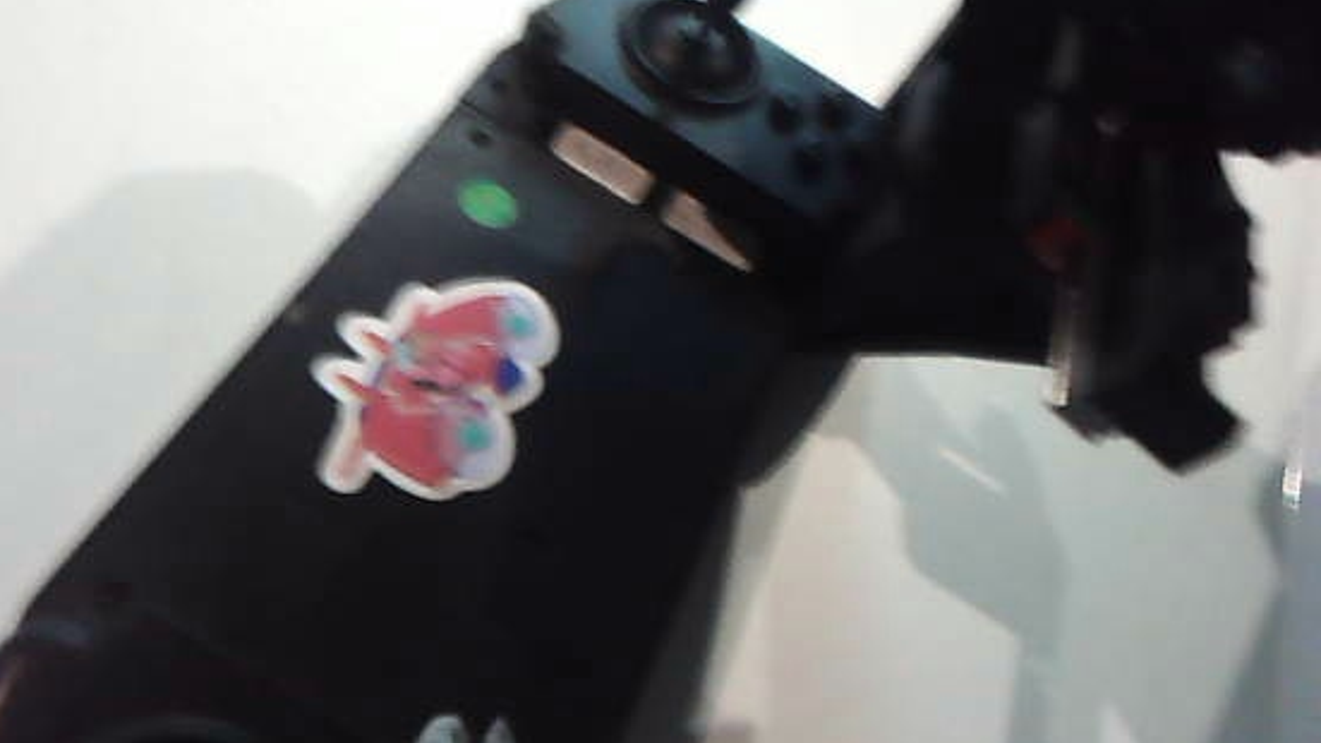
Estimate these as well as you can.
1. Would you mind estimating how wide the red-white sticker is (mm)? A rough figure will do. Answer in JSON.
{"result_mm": 35}
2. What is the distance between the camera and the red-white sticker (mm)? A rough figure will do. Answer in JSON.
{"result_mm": 177}
